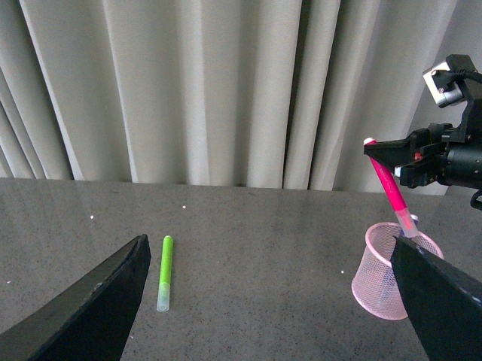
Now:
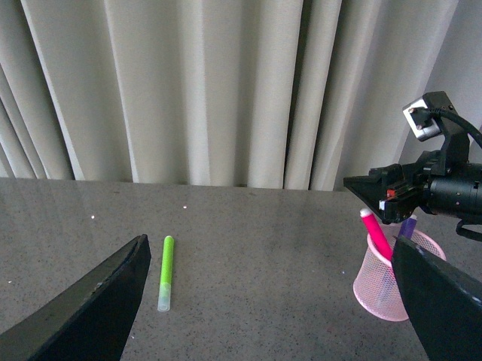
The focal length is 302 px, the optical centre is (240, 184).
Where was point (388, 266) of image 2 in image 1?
[388, 266]
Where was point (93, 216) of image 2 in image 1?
[92, 217]
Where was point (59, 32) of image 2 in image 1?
[58, 32]
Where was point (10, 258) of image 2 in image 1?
[10, 258]
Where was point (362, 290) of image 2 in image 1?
[361, 290]
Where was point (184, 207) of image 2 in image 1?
[183, 206]
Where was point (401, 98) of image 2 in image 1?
[401, 96]
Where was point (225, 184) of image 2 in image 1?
[224, 184]
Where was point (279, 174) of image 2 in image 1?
[278, 174]
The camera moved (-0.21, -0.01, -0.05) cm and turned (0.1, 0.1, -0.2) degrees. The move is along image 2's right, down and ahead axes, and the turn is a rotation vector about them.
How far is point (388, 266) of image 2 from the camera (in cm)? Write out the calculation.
Match in image 1: (388, 266)
Lens distortion: small
Without the rotation = (388, 266) rotated by (-0.1, -0.1, 0.2) degrees = (387, 267)
Shift in x = 387 - 388 = -1 px, too small to triangulate
Depth ≈ 35.0 cm
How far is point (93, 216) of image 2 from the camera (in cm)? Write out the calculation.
Match in image 1: (92, 217)
Lens distortion: small
Without the rotation = (92, 217) rotated by (-0.1, -0.1, 0.2) degrees = (91, 217)
Shift in x = 91 - 93 = -2 px, too small to triangulate
Depth ≈ 55.0 cm
